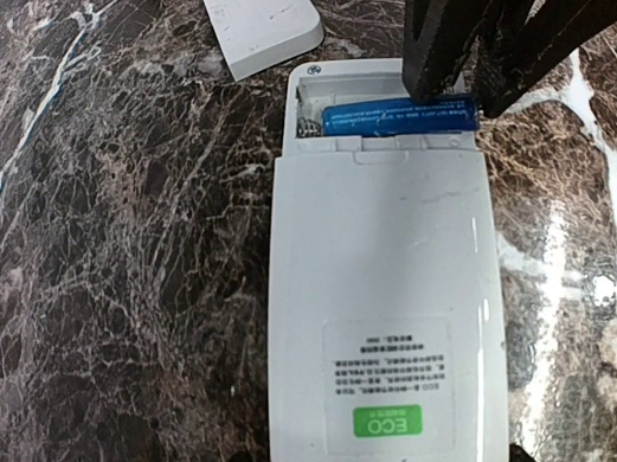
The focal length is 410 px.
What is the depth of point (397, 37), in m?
0.130
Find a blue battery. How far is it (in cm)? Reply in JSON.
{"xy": [451, 113], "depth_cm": 9.8}
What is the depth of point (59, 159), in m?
0.123
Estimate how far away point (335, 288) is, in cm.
9.1
